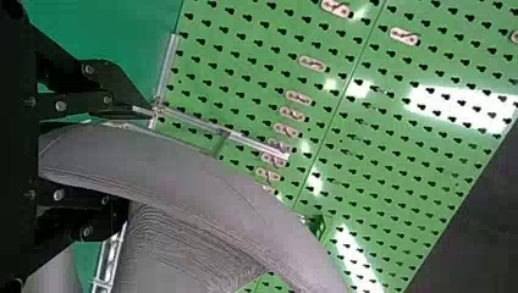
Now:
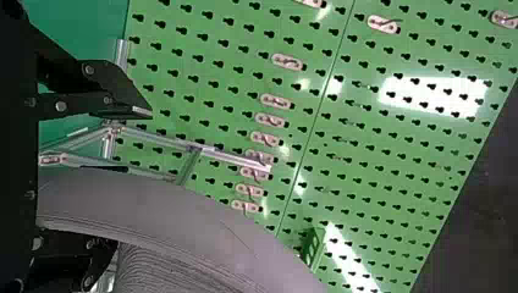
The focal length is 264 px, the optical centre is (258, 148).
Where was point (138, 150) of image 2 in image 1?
[176, 129]
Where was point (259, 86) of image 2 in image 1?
[286, 83]
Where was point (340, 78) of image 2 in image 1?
[359, 82]
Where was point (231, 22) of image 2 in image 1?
[267, 25]
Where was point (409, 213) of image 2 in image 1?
[414, 212]
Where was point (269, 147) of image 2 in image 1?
[289, 137]
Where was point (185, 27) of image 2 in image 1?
[227, 27]
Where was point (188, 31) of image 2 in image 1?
[229, 30]
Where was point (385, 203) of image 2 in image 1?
[391, 200]
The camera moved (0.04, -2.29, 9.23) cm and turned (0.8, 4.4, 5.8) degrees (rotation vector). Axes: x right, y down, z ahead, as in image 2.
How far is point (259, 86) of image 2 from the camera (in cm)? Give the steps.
In image 1: (286, 83)
Lens distortion: small
Without the rotation = (286, 83) rotated by (-0.8, -4.4, -5.8) degrees = (259, 86)
Disparity in x = 259 − 259 = 0 px, too small to triangulate
Depth by eye ≈ 65.4 cm
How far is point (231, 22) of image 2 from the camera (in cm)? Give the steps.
In image 1: (267, 25)
Lens distortion: small
Without the rotation = (267, 25) rotated by (-0.8, -4.4, -5.8) degrees = (235, 30)
Disparity in y = 30 − 22 = 8 px, too small to triangulate
Depth by eye ≈ 63.1 cm
